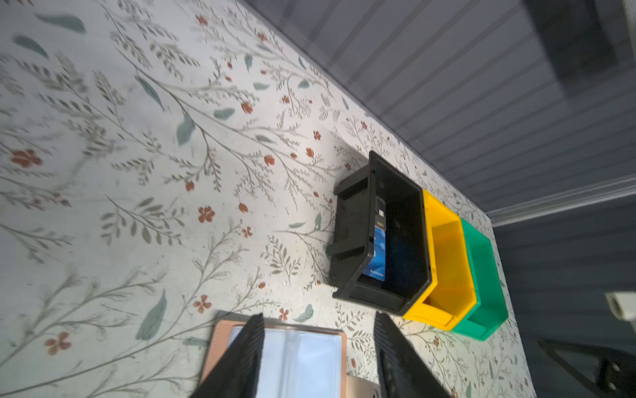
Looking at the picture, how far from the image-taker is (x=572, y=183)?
1.989 ft

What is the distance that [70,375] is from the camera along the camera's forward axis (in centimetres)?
14.7

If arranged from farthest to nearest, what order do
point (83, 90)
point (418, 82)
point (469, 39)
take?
1. point (418, 82)
2. point (469, 39)
3. point (83, 90)

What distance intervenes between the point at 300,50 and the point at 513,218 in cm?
79.6

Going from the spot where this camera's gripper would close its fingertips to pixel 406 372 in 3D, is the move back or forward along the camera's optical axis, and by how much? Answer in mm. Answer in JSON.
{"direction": "back", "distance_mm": 31}

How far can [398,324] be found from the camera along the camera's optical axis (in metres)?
0.337

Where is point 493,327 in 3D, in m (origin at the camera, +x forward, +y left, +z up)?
(0.394, -0.311, -0.213)

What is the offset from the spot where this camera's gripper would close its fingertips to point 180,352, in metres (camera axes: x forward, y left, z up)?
(0.086, 0.112, -0.067)

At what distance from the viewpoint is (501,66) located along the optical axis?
16.31 inches

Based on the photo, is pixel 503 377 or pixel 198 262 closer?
pixel 198 262

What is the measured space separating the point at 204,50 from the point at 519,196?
2.860 feet

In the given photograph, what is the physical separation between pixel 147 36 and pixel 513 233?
3.226 ft

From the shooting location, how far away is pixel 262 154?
29.0cm

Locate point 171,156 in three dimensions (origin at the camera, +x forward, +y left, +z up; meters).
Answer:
(0.225, 0.147, 0.041)

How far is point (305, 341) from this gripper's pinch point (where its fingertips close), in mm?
176

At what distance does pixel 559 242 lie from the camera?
2.052 feet

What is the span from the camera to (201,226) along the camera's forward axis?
22.1 cm

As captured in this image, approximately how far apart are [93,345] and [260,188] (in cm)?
18.3

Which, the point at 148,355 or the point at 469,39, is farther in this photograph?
the point at 469,39

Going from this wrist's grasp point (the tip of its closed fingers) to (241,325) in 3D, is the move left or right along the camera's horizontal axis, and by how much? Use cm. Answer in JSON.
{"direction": "left", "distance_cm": 7.1}

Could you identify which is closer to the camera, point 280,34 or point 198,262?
point 198,262

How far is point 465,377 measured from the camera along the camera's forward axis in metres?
0.394

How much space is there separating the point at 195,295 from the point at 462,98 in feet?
1.874

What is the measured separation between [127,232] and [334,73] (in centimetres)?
44.4

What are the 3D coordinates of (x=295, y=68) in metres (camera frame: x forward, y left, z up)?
(0.388, 0.038, 0.213)

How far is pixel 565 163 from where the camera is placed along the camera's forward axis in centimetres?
55.8

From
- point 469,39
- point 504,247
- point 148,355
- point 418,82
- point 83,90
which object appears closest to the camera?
point 148,355
